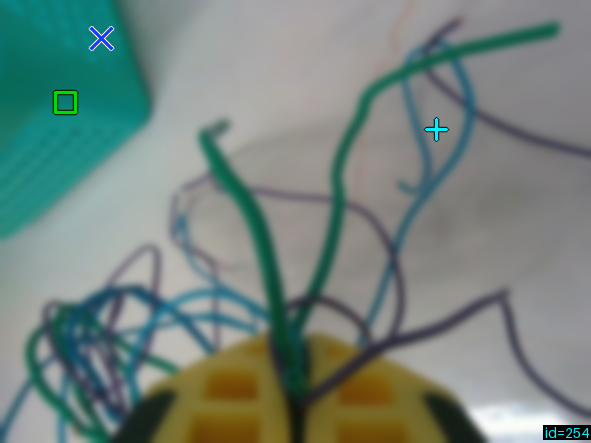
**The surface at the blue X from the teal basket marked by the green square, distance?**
It comes to 5.9 centimetres.

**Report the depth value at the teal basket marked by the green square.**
I'd say 17.3 centimetres.

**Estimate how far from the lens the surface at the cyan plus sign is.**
Somewhere near 14.7 centimetres.

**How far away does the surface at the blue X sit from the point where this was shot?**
About 20.7 centimetres from the camera.

